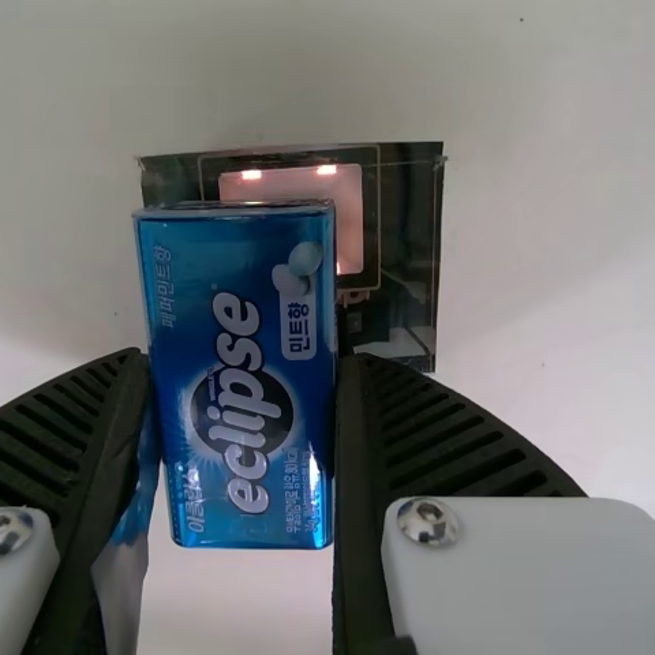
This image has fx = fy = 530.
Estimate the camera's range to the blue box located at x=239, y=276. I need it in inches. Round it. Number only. 4
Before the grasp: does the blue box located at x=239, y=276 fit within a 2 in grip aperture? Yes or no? yes
